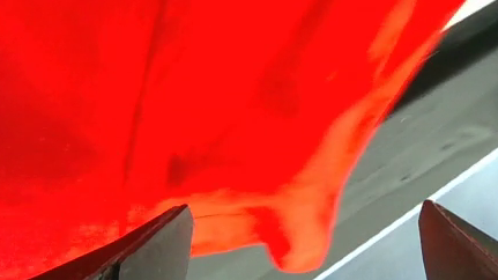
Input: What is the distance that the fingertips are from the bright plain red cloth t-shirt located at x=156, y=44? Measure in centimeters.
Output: 6.9 cm.
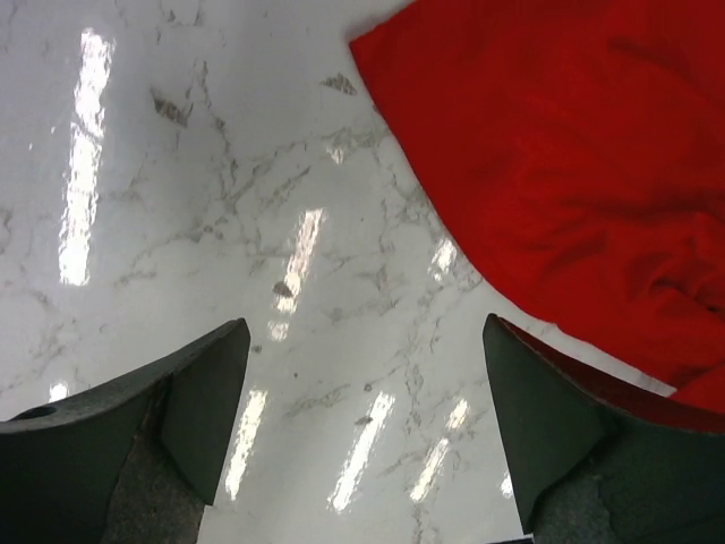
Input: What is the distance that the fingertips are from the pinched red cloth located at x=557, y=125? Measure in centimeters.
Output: 14.2 cm.
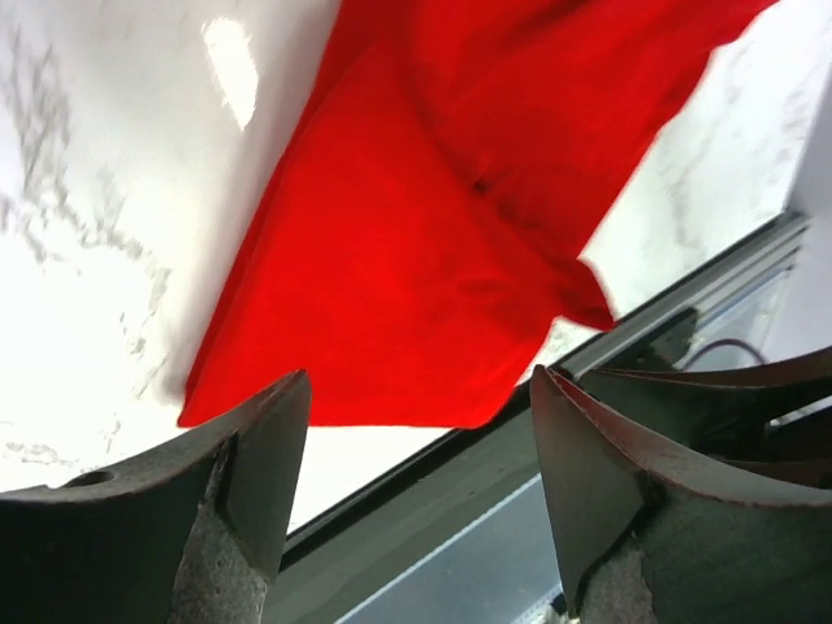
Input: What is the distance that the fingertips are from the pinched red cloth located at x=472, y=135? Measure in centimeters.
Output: 16.4 cm.
